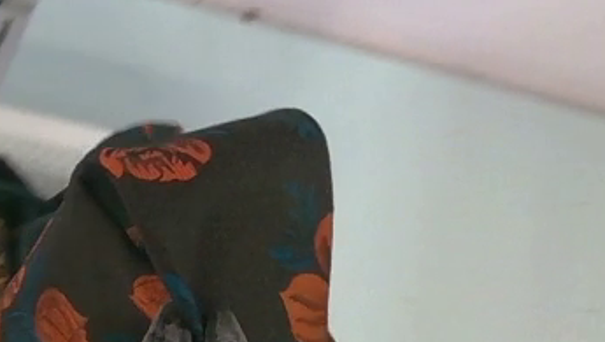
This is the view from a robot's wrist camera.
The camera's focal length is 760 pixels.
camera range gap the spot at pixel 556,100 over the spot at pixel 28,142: 20.4 cm.
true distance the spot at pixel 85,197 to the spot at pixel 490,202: 54.5 cm.
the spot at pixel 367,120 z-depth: 67.7 cm.
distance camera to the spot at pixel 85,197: 15.5 cm.
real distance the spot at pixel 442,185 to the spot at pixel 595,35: 16.4 cm.
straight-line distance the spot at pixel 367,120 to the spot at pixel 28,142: 29.8 cm.
